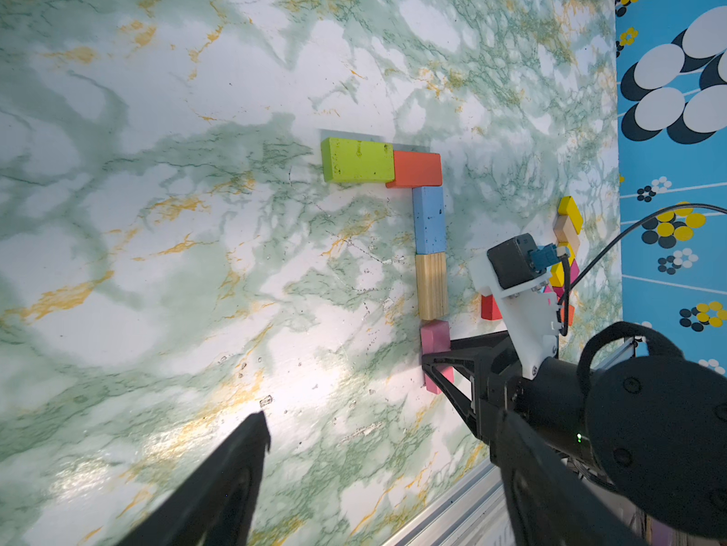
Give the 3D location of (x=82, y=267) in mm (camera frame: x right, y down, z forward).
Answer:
(-147, -3, 167)

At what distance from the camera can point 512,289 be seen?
212 millimetres

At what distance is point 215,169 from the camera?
0.648 ft

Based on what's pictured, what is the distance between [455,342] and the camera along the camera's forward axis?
304 millimetres

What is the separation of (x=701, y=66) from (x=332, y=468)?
34.79 inches

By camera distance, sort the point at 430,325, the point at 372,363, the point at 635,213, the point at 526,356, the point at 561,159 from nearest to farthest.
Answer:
the point at 526,356
the point at 372,363
the point at 430,325
the point at 561,159
the point at 635,213

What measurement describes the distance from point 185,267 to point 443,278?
0.22 m

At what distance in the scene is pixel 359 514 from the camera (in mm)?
275

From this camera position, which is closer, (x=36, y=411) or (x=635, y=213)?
(x=36, y=411)

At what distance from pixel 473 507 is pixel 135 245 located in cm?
41.6

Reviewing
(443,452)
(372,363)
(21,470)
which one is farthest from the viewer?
(443,452)

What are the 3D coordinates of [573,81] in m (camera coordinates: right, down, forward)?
(0.346, -0.295, 0.476)

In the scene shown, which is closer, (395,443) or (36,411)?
(36,411)

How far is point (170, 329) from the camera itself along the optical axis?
191 millimetres

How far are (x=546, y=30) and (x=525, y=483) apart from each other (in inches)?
22.24

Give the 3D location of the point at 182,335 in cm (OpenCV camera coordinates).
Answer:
(-11.0, 3.5, 19.4)

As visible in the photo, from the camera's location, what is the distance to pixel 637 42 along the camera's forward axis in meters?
0.60

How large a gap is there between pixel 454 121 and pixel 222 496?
34.2 cm

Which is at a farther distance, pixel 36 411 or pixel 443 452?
pixel 443 452

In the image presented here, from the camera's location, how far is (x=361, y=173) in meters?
0.24

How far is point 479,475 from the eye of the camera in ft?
1.21

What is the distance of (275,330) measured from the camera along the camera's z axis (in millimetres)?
225

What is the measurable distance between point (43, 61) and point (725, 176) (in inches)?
36.17
